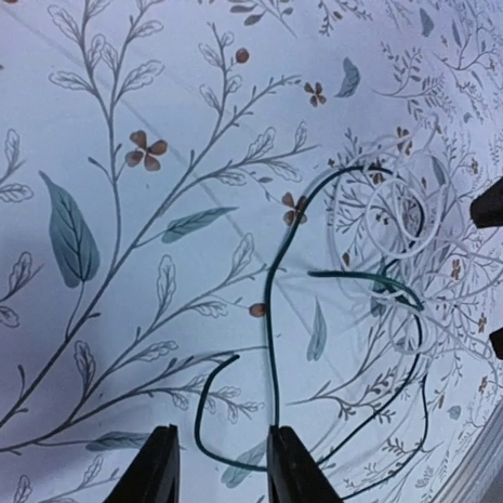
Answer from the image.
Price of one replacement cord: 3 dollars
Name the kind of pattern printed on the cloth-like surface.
Leafy branches with small flowers

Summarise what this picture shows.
A dark green cord and a tangle of thin white strands lie on a pale surface printed with leaves and flowers, with black gripper fingers at the edges.

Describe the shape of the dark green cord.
It is a long, thin line that bends into several loose curves and hooks.

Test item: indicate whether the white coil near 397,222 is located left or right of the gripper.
right

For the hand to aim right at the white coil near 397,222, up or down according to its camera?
up

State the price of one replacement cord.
3 dollars

